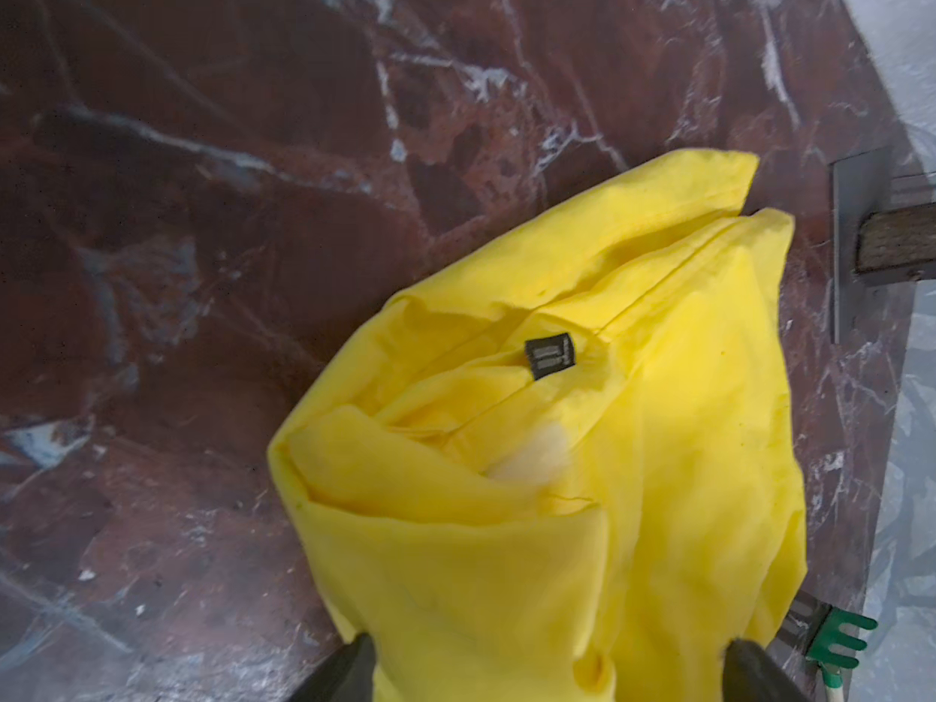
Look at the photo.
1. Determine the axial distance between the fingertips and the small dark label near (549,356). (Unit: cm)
12.2 centimeters
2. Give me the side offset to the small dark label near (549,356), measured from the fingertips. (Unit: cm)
0.2 centimeters right
